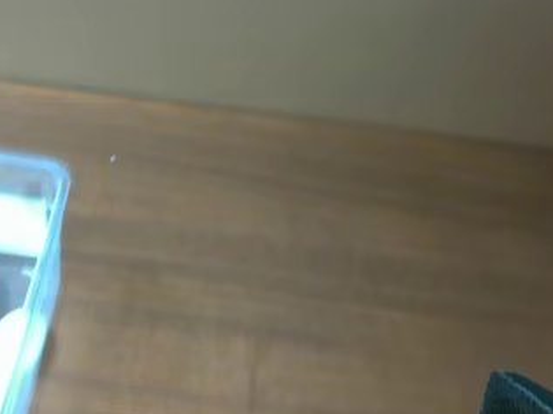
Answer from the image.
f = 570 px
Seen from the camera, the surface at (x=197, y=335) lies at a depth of 0.405 metres.
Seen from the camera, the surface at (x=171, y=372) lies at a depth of 0.380 metres.
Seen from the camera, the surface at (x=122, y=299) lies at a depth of 0.412 metres.
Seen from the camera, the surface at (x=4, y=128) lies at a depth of 0.515 metres.
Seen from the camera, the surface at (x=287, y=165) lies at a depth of 0.563 metres.
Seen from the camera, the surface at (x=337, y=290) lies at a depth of 0.465 metres.
